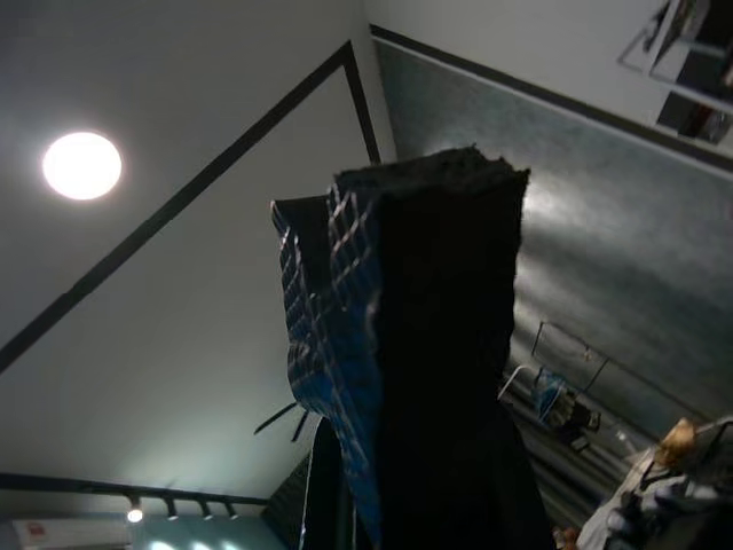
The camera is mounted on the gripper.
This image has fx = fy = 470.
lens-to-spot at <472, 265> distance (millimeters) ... 76
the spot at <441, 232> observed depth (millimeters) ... 73
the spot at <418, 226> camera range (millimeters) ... 72
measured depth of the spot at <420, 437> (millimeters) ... 78
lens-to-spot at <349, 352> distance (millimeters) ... 79
